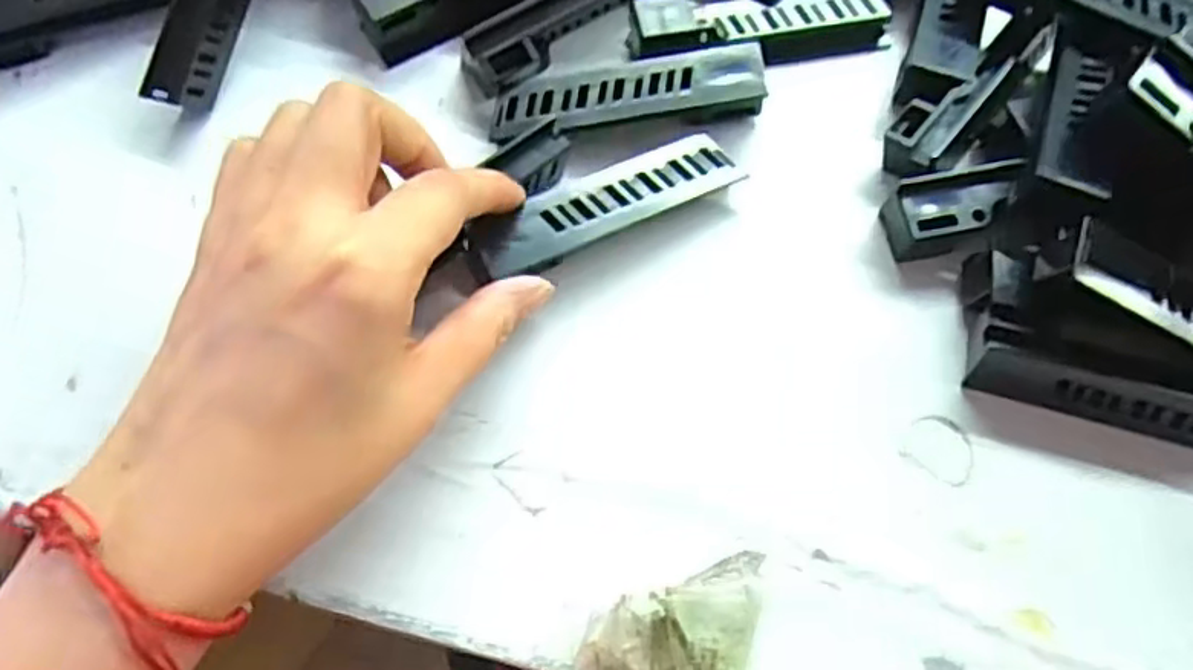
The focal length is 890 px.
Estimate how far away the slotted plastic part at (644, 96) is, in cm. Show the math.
Edges: (495, 107), (764, 77)
Real size ≈ 9.7 cm
Apparent size = √((764 − 495)² + (107 − 77)²) = 271 px
Distance = focal length × real size / apparent size = 890 × 9.7 / 271 = 31.9 cm
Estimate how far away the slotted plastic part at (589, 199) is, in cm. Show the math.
Edges: (472, 262), (726, 152)
Real size ≈ 9.3 cm
Apparent size = √((726 − 472)² + (262 − 152)²) = 277 px
Distance = focal length × real size / apparent size = 890 × 9.3 / 277 = 29.9 cm
